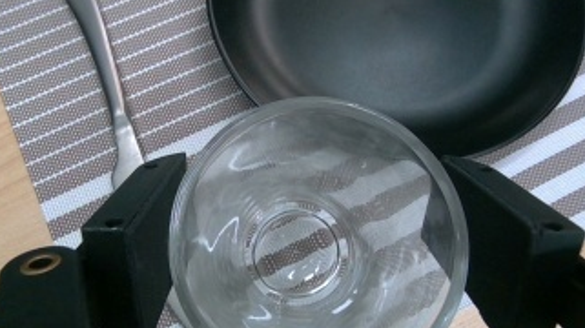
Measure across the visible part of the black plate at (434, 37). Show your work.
True span: about 19.2 cm
Edge pixels: (223, 52), (582, 52)
Span in the image = 582 - 223 = 359 px
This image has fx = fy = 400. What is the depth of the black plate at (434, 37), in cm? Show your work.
Distance = focal length * true span / span in the image = 400 * 19.2 / 359 = 21.4 cm
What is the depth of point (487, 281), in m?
0.082
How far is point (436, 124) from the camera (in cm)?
21.4
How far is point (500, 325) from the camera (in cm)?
7.9
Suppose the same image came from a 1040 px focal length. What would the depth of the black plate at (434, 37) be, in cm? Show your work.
Distance = focal length * true span / span in the image = 1040 * 19.2 / 359 = 55.6 cm
